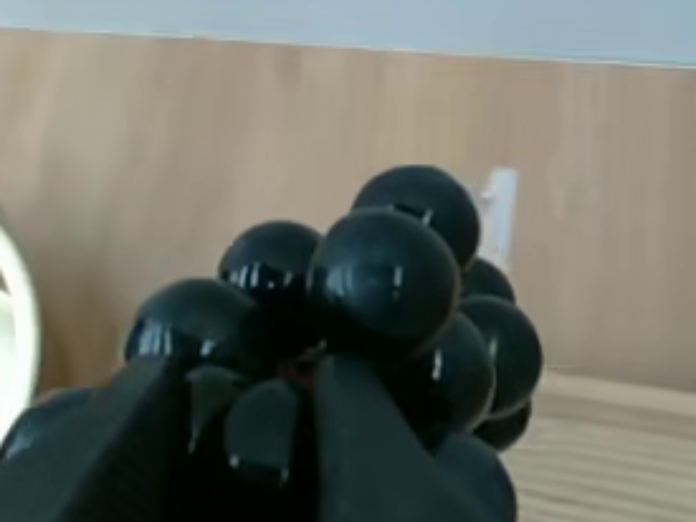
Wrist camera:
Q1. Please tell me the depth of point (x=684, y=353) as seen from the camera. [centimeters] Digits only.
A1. 39.2

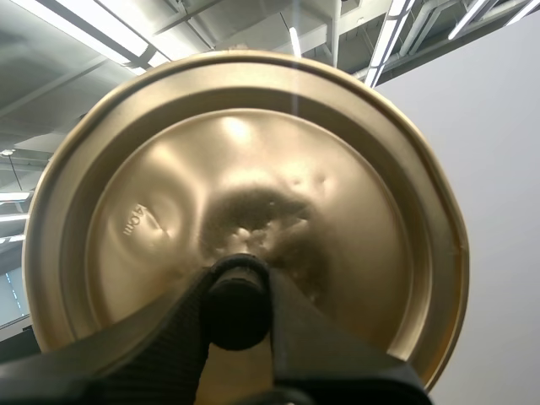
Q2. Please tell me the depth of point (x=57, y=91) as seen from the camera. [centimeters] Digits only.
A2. 313.7

